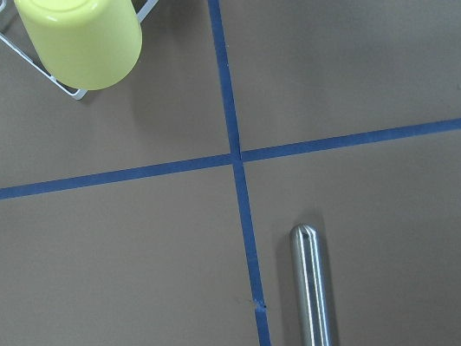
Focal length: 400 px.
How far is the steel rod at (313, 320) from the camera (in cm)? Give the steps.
Physical size ≈ 2.5 cm
Endpoints: (301, 322), (329, 319)
Apparent size = sqrt((329 - 301)^2 + (322 - 319)^2) = 28 px
Depth = focal length * physical size / apparent size = 400 * 2.5 / 28 = 35.7 cm
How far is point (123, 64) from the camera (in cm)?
28.2
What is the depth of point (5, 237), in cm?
37.3
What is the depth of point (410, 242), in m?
0.36
